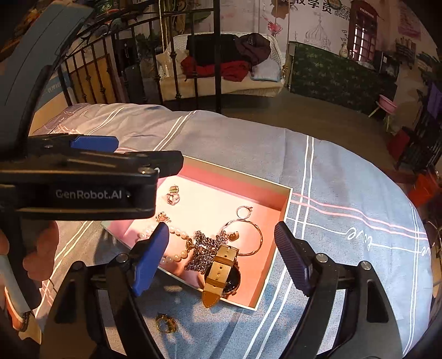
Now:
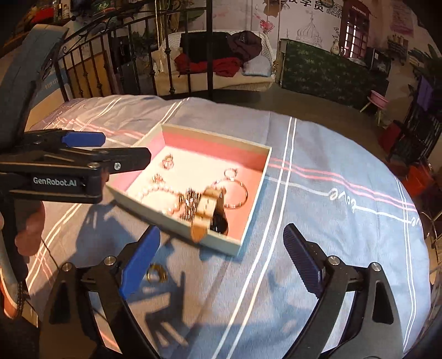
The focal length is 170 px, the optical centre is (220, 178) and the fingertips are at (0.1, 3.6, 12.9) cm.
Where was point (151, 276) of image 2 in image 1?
[160, 325]
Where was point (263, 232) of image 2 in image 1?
[277, 282]
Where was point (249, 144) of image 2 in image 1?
[266, 181]
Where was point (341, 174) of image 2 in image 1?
[360, 207]
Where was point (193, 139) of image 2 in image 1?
[202, 170]
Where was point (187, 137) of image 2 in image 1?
[196, 168]
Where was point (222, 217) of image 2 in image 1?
[234, 269]
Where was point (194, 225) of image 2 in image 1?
[206, 292]
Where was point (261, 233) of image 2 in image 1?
[275, 283]
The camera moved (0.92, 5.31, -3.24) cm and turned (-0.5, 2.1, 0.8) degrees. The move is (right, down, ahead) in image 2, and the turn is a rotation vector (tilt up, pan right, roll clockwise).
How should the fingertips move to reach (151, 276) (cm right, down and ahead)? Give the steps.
Same point in image 1: (160, 325)
Lens distortion: too large to triangulate
Estimated depth ≈ 15.9 cm
Right of the camera ≈ -7.9 cm
Down from the camera ≈ 11.2 cm
From the fingertips = (right, down, depth) − fingertips = (-7.9, 11.2, 15.9) − (0.1, 3.6, 12.9) = (-8.0, 7.6, 3.0) cm
If I closed now, would that point be between the fingertips? no
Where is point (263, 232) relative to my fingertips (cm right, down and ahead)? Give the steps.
Same point in image 1: (277, 282)
Lens distortion: too large to triangulate
Estimated depth ≈ 20.1 cm
Right of the camera ≈ 5.3 cm
Down from the camera ≈ 6.8 cm
From the fingertips = (right, down, depth) − fingertips = (5.3, 6.8, 20.1) − (0.1, 3.6, 12.9) = (5.2, 3.2, 7.2) cm
If I closed now, would that point be between the fingertips? no
